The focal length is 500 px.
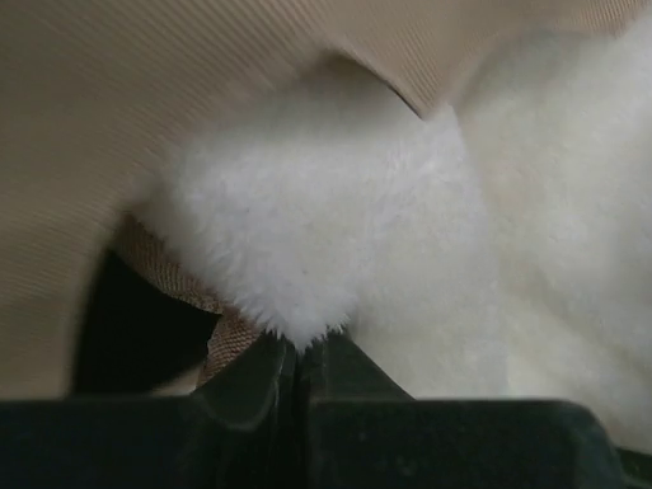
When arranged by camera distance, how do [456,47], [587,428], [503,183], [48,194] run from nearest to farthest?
1. [587,428]
2. [48,194]
3. [456,47]
4. [503,183]

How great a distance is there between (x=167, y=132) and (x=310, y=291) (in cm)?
4.4

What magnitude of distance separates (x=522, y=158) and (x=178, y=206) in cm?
11.4

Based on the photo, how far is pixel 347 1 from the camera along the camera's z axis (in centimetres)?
9.2

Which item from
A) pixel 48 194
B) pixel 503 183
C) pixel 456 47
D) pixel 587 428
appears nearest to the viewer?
pixel 587 428

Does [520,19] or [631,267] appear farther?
[631,267]

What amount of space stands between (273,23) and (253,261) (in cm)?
4.5

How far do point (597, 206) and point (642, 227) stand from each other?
18 millimetres

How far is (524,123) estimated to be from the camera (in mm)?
160

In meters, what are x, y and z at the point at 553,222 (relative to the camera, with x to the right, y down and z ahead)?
(0.075, -0.007, 0.161)

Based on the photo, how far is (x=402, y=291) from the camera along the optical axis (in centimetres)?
12.6

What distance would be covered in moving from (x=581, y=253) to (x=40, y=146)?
0.156 m

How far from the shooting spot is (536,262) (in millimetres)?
162

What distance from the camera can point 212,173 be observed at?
0.321ft

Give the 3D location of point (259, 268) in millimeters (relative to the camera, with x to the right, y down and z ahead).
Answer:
(-13, 5, 102)

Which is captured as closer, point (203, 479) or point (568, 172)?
point (203, 479)

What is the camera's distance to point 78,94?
0.268ft

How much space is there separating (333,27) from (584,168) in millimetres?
109

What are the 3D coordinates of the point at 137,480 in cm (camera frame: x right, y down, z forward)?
(-1.2, 1.5, 3.1)

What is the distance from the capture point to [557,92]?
0.159 m

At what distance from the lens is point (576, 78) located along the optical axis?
0.159 metres

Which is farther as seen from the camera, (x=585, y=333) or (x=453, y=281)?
(x=585, y=333)

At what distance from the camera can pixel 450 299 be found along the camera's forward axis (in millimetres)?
136
